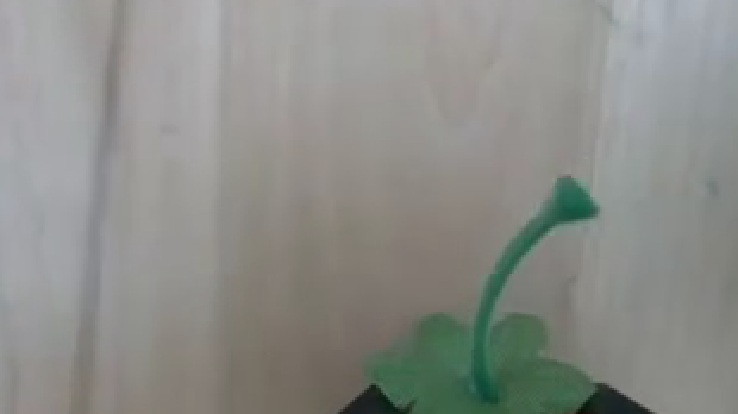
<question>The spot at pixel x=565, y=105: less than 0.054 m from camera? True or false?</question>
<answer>false</answer>
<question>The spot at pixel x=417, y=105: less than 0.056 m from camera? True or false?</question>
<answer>false</answer>
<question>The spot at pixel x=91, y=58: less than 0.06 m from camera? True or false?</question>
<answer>false</answer>
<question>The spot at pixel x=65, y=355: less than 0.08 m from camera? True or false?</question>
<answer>false</answer>
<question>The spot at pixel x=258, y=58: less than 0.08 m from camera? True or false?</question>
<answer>false</answer>
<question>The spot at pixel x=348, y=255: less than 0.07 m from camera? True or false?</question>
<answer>false</answer>
